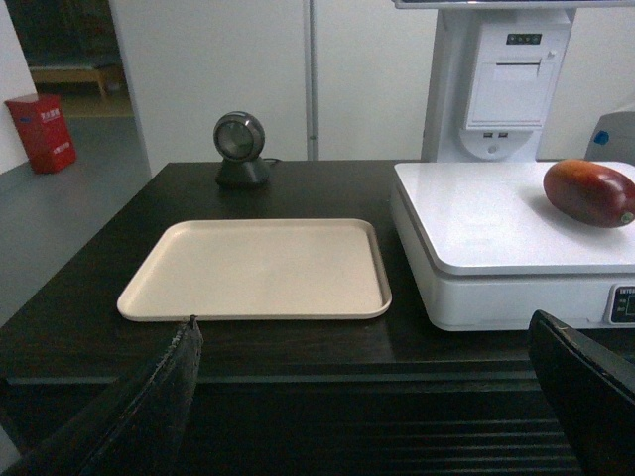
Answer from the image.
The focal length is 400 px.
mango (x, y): (590, 193)
